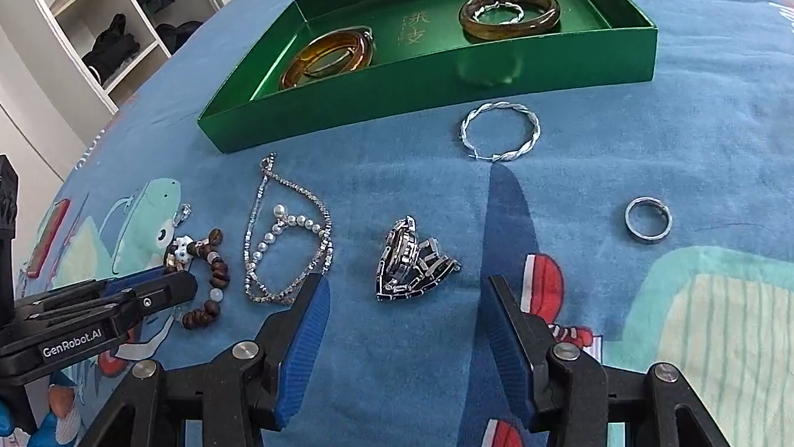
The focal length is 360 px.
Q1. In the real world, how wide is the crumpled metal-link wristwatch, in m? Number only.
A1. 0.033

Q2. How far would I have to move to get from the crumpled metal-link wristwatch at [412, 266] to the glossy green tray at [432, 95] in a straight line, in m? Number only.
A2. 0.100

Q3. Of the crumpled metal-link wristwatch and the glossy green tray, which is a longer way from the camera?
A3. glossy green tray

